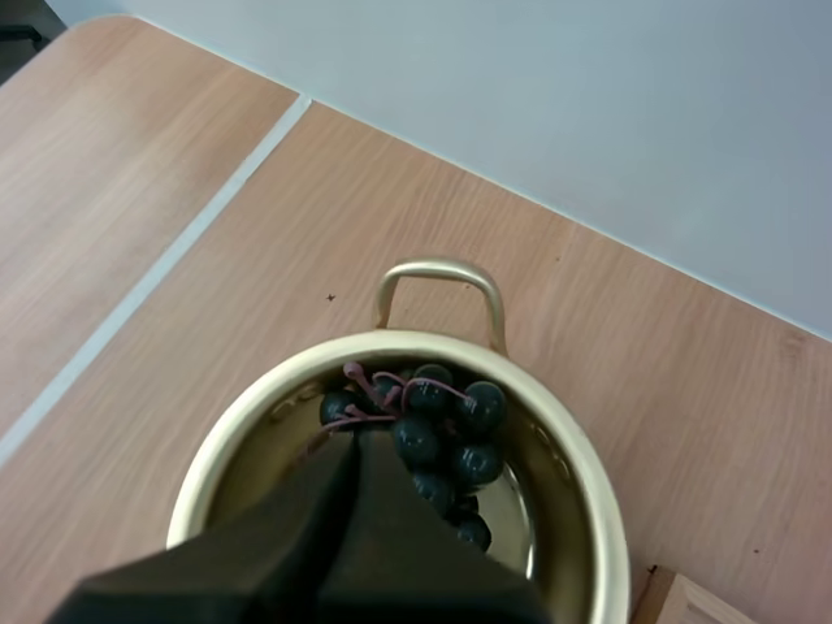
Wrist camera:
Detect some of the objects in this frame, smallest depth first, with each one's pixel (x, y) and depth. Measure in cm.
- dark grape bunch: [442, 432], 20.0 cm
- gold metal pot: [553, 515], 20.8 cm

